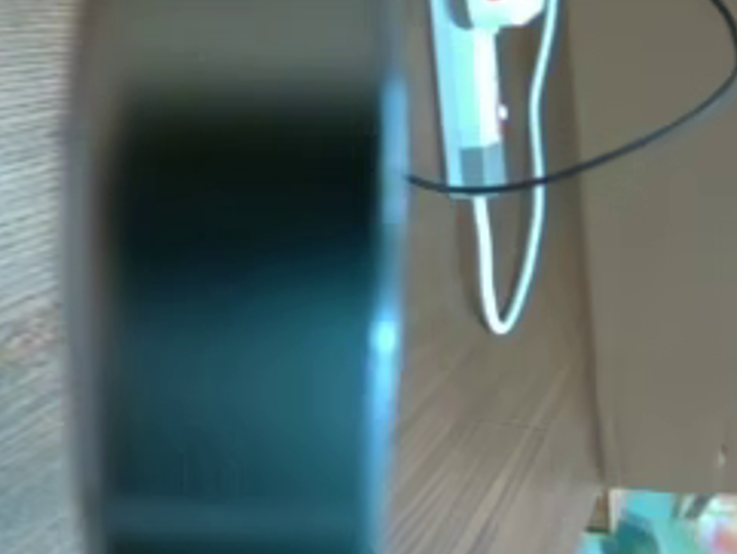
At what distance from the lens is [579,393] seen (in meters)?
0.939

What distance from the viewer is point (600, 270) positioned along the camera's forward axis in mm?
981

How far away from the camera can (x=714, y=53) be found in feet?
2.926

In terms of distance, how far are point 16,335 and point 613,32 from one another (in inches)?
30.24

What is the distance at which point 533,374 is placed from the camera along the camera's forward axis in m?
0.783

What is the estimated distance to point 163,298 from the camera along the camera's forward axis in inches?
1.97

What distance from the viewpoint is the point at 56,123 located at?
0.271 m

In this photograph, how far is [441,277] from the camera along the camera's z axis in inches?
23.11

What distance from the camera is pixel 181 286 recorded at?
5.0 cm

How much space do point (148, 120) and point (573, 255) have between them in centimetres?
90.4

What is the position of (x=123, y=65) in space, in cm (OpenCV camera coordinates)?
(-1.2, -1.1, 4.8)

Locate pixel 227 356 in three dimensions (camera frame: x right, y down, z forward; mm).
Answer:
(-7, 4, 51)

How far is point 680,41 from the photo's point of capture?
89.7cm

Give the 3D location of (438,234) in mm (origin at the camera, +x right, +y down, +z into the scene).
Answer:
(39, -26, 583)

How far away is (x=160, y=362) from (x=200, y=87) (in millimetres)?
14

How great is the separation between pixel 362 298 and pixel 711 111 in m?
0.916

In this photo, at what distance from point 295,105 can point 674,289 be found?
95.7cm
